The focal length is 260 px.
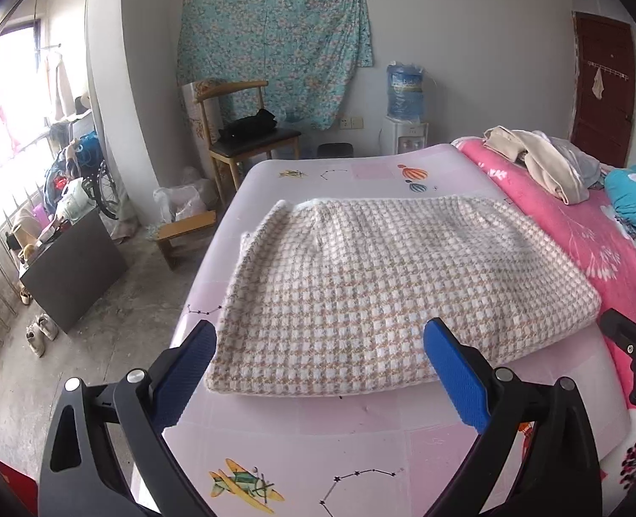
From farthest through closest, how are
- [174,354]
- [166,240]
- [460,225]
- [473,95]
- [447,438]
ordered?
[473,95] → [166,240] → [460,225] → [447,438] → [174,354]

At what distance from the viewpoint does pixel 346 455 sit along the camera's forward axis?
0.600ft

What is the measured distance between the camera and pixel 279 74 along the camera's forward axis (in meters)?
1.43

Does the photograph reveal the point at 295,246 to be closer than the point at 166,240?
Yes

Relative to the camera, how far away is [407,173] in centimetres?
57.5

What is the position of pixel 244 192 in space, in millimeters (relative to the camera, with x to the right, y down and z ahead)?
(-166, -150, 559)

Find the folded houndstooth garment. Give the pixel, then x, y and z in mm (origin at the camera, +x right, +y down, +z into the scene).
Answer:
[386, 294], at (68, 36, 250)

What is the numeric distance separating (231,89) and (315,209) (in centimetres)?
123.3

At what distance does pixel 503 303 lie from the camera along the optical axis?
0.705 ft

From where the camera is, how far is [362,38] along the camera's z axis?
49.86 inches

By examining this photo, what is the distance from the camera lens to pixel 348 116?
1661 mm

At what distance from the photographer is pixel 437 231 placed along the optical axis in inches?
12.05

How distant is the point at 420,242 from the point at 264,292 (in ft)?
0.62

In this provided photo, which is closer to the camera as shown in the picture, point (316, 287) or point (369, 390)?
point (369, 390)

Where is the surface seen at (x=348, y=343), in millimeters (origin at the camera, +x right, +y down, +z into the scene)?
(28, 79, 232)

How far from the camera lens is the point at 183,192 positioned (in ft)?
4.24

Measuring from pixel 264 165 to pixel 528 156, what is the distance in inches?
28.60

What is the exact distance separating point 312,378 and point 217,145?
127.8cm
